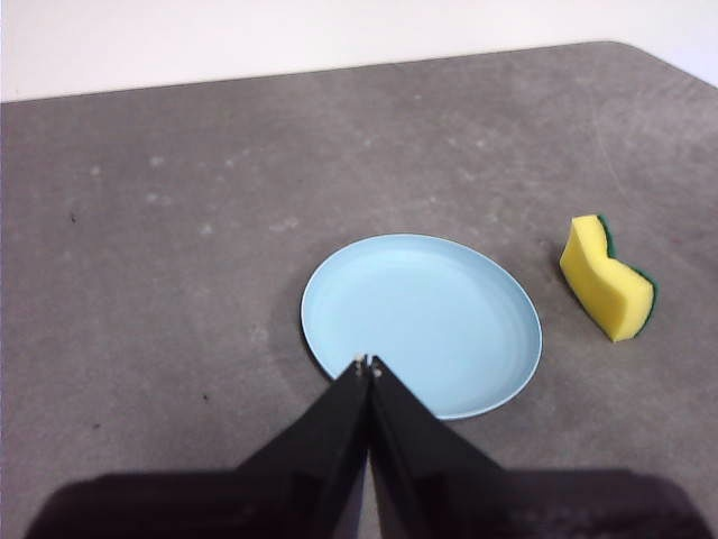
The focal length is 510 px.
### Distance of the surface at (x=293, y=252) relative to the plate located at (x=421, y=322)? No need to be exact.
0.15m

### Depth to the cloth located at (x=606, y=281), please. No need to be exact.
0.44m

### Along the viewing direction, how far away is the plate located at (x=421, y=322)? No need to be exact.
0.45m

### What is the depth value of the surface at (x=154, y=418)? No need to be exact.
0.36m

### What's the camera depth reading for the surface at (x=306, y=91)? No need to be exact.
0.77m

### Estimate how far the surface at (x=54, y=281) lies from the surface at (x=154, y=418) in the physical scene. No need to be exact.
0.18m

